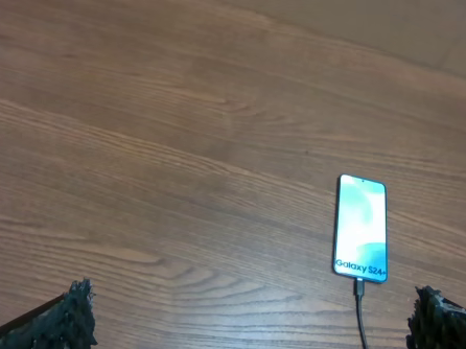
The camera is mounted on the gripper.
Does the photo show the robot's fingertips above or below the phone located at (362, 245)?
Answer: Below
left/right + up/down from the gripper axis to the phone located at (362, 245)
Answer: Right 14.6 centimetres; down 20.7 centimetres
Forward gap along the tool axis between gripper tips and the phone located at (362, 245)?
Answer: 32.0 centimetres
